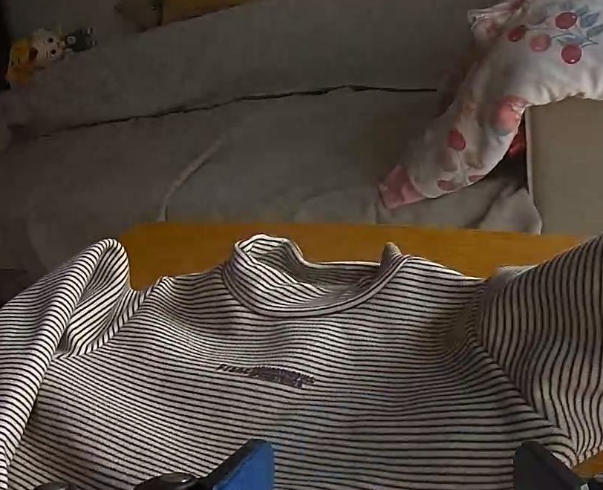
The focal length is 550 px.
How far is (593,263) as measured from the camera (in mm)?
216

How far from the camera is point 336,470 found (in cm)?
22.8

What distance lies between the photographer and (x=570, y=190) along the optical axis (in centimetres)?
59.1

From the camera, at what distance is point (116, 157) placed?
131.6cm

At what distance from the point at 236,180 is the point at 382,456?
28.95 inches

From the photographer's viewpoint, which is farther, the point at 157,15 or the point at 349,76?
the point at 157,15

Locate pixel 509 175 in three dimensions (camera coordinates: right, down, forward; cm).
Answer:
(25.3, -9.1, 65.4)

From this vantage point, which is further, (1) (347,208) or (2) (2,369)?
(1) (347,208)

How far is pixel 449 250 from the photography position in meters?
0.40

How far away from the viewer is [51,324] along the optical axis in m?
0.33

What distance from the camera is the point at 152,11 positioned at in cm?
177.5

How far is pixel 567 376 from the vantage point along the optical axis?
21.1 cm

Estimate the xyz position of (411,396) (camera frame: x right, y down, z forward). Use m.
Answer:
(0.052, 0.072, 0.255)

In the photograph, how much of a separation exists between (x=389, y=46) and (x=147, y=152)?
613mm

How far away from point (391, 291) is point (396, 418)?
0.318 ft

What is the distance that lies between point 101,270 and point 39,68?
6.849 feet

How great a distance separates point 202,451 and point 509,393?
149 mm

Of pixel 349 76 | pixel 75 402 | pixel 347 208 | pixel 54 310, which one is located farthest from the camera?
pixel 349 76

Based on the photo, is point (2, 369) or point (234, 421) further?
point (2, 369)

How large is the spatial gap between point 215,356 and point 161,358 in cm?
3.6

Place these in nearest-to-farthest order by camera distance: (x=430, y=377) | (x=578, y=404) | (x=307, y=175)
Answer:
(x=578, y=404)
(x=430, y=377)
(x=307, y=175)

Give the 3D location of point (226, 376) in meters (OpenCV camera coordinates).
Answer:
(-0.043, 0.071, 0.300)

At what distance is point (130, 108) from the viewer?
1.80 meters
